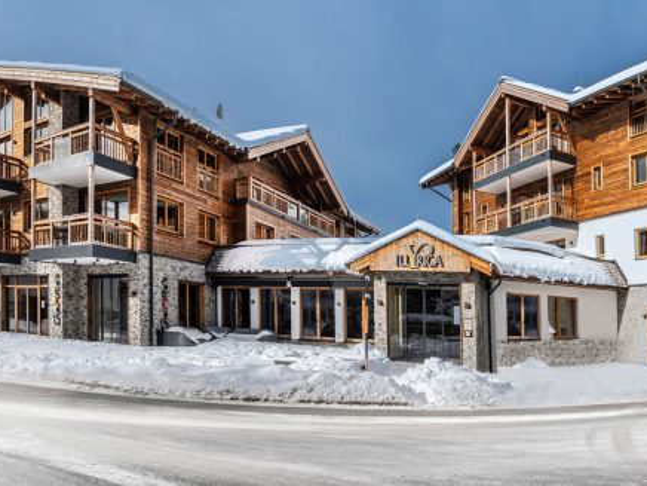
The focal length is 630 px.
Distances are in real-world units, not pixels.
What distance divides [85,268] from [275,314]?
7.80m

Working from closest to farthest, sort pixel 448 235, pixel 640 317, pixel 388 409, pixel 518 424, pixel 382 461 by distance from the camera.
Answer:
pixel 382 461, pixel 518 424, pixel 388 409, pixel 448 235, pixel 640 317

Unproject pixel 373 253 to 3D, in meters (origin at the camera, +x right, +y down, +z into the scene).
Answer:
(1.58, 0.33, 19.80)

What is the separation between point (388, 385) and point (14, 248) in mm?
21320

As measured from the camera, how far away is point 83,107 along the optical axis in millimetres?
27160

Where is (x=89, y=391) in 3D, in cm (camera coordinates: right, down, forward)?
(-494, 317, 1409)

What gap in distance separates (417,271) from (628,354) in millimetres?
11266

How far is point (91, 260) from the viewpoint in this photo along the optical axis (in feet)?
79.6

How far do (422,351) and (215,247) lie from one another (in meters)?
12.7

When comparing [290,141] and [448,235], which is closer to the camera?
[448,235]

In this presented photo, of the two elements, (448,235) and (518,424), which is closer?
(518,424)

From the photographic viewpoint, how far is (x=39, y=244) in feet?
85.0

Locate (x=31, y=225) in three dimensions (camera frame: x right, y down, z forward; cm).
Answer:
(-1181, -73, 2726)

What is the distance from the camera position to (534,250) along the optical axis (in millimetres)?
22599

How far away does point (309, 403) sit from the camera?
13.1 m

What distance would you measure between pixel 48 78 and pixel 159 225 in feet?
22.6

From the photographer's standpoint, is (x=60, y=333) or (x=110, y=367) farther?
(x=60, y=333)

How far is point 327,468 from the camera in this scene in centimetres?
725

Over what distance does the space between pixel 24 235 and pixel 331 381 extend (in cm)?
2011

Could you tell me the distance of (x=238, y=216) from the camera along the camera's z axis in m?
30.7

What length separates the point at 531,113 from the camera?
30.0 metres

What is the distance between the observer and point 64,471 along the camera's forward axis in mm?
7053

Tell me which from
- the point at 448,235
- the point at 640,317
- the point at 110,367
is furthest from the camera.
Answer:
the point at 640,317
